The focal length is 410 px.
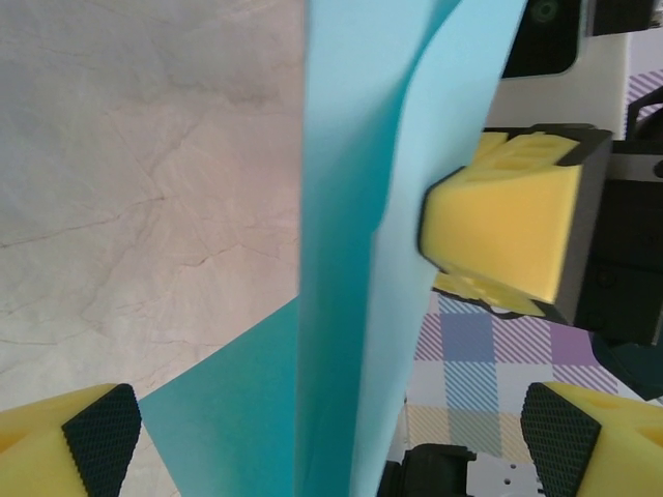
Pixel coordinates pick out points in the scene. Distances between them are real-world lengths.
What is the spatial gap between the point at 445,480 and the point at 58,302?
0.374m

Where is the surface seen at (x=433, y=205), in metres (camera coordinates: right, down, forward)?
(0.024, -0.010, 0.092)

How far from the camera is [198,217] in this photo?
0.290m

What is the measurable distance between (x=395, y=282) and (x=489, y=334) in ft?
2.209

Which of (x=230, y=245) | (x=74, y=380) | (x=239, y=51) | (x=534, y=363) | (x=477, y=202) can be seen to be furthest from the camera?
(x=534, y=363)

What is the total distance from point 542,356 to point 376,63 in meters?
0.716

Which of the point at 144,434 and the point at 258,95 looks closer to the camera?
the point at 144,434

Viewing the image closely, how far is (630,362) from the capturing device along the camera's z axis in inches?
8.26

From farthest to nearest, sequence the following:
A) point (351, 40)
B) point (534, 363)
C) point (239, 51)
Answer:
1. point (534, 363)
2. point (239, 51)
3. point (351, 40)

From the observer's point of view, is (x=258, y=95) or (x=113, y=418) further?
(x=258, y=95)

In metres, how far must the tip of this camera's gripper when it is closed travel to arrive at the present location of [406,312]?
0.028

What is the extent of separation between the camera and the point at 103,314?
217 millimetres

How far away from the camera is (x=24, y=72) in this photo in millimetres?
189

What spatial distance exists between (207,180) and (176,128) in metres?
0.043

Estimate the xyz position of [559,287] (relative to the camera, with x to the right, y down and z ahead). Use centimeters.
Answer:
(5.8, 0.9, 10.0)

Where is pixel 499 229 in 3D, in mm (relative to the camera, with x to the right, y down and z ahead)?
(40, -5, 93)

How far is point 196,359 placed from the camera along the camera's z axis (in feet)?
0.916

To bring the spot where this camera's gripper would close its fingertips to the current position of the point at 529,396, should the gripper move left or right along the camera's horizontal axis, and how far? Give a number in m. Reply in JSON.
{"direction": "right", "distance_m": 0.045}

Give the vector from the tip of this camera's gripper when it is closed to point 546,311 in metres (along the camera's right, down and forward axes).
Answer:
(0.059, -0.019, 0.016)

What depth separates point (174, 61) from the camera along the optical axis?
10.93 inches

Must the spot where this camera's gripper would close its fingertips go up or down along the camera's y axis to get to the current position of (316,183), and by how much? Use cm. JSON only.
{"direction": "up", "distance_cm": 4.7}

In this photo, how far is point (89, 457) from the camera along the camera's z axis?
0.249ft

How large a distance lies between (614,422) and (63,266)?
0.732 feet

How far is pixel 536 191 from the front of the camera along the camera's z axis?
0.092 metres

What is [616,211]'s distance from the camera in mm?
132

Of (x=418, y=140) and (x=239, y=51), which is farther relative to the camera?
(x=239, y=51)

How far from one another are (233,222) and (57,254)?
0.144 metres
